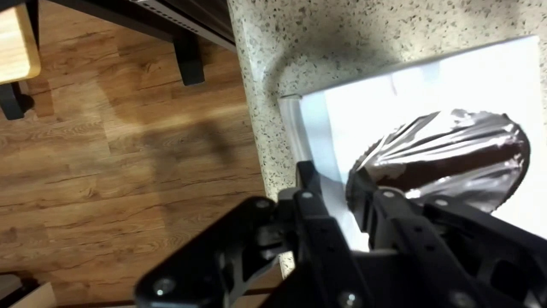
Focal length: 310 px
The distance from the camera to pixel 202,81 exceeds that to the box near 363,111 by 95.0 centimetres.
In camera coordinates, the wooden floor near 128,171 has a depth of 130.6 centimetres.
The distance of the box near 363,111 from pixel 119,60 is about 129.0 centimetres.
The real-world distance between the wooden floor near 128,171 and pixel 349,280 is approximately 138.2 centimetres.
